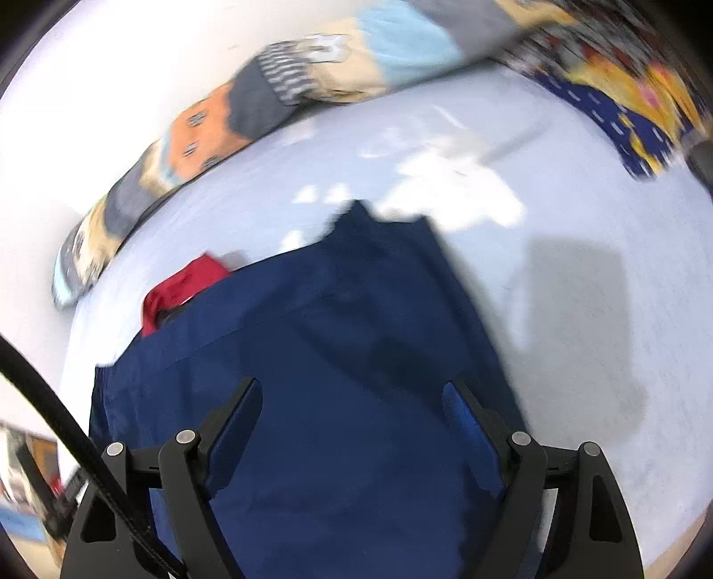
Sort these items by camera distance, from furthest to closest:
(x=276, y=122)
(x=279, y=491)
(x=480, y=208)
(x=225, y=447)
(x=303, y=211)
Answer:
1. (x=276, y=122)
2. (x=303, y=211)
3. (x=480, y=208)
4. (x=279, y=491)
5. (x=225, y=447)

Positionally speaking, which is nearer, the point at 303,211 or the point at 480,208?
the point at 480,208

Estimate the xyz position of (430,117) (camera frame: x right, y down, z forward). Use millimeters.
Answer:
(100, -239, 277)

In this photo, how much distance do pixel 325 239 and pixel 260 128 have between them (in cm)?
35.6

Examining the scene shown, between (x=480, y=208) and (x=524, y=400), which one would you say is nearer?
(x=524, y=400)

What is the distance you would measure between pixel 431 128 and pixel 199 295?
0.321 m

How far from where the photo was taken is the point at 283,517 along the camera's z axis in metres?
0.146

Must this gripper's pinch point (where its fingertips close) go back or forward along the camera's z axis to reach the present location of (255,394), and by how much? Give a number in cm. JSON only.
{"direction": "back", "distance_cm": 2.6}

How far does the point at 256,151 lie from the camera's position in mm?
421

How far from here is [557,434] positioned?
12.0cm

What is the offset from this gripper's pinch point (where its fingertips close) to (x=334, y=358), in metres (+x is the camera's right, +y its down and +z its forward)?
(-0.013, -0.001, 0.053)

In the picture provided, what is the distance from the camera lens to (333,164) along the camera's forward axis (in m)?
0.306

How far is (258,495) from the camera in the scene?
0.160 metres

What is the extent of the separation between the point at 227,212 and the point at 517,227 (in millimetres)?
372

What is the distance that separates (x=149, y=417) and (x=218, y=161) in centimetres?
47.6

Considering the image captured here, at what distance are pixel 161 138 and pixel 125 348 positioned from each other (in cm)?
46.3

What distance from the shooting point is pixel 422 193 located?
230 millimetres

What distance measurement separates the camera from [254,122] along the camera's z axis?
0.382 meters

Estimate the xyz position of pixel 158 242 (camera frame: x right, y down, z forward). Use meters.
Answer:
(-0.390, -0.129, 0.442)

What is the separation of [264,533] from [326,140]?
45.6 centimetres

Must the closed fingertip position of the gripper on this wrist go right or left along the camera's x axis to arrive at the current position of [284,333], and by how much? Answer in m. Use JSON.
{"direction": "left", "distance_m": 0.053}

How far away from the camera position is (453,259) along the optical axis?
19.5 cm

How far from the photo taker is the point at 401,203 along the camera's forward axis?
0.771 feet

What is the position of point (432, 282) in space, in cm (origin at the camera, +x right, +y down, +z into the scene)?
(5.2, -1.5, 17.2)

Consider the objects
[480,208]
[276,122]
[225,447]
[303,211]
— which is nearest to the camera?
[225,447]

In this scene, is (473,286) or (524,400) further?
(473,286)

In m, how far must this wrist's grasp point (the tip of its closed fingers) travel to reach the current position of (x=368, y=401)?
0.042
